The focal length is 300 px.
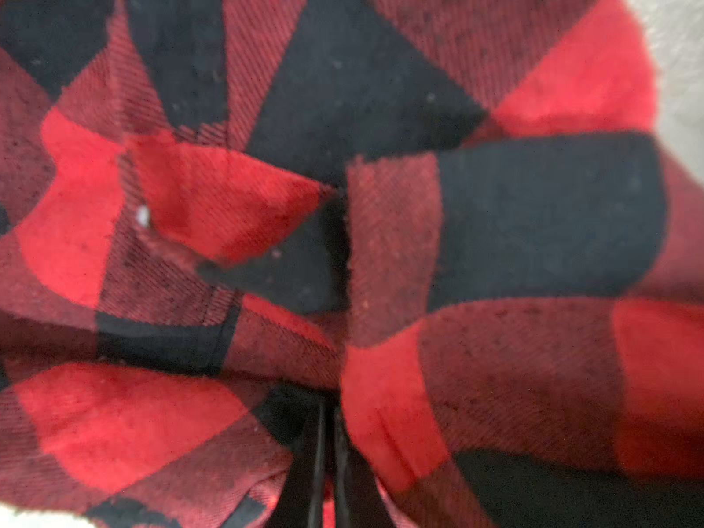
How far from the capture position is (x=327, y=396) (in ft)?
0.304

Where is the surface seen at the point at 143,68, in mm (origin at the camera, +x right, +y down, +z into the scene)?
(-45, -40, 59)

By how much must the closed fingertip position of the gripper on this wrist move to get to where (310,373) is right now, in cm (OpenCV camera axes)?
(-0.5, -1.7, -0.4)

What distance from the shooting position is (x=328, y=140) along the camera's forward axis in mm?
68

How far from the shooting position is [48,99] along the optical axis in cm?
6.4

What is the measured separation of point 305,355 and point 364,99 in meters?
0.067

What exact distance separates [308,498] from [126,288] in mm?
65

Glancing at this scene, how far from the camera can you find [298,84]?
0.062 m

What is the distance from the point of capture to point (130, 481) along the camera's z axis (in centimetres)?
7.6

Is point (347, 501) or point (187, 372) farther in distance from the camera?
point (187, 372)

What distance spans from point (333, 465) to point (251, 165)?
73 millimetres

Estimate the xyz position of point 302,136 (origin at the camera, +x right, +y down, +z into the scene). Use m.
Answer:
(-0.012, -0.028, 0.067)

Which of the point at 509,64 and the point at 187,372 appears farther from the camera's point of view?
the point at 187,372

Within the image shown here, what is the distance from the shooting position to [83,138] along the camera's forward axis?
66 millimetres

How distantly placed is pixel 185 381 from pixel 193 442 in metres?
0.016

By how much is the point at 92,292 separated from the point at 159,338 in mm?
20

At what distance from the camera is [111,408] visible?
7.4 cm

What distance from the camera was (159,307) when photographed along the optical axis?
0.077 meters

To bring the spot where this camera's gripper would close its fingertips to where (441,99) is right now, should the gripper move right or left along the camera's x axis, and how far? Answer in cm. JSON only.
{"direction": "right", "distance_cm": 2.8}

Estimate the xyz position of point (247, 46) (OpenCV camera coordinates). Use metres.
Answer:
(-0.022, -0.043, 0.060)

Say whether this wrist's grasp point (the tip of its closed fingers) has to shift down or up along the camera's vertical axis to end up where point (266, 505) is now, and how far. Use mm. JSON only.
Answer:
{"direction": "down", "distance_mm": 20}

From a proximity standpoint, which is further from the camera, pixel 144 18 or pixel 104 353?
pixel 104 353

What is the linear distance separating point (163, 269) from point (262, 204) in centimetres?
3.3

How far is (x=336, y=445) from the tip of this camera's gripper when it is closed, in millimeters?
18

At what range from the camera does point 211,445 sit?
81mm
